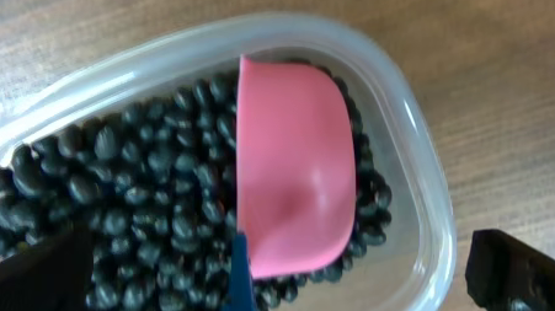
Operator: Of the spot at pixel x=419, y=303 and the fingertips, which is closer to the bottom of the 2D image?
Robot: The spot at pixel x=419, y=303.
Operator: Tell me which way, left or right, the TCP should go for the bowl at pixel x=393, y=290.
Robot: Right.
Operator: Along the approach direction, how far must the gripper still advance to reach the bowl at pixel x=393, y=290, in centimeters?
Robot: 7.3 cm.
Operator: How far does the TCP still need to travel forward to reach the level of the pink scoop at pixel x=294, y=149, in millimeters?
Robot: 33 mm.
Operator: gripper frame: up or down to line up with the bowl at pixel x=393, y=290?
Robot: Down.
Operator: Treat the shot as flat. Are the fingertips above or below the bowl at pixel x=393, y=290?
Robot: Above.
